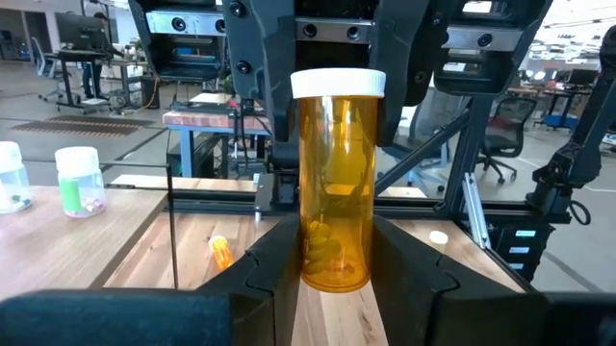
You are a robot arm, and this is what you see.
Roughly how long would you say the white cap at pixel 321,82 is? Reply in plain English.
At full length, the white cap at pixel 321,82 measures close to 0.027m.

How far is the white cap at pixel 321,82 from me, looking through this camera? Reply in plain English.
Along the camera's viewing axis, the white cap at pixel 321,82 is 0.087m out.

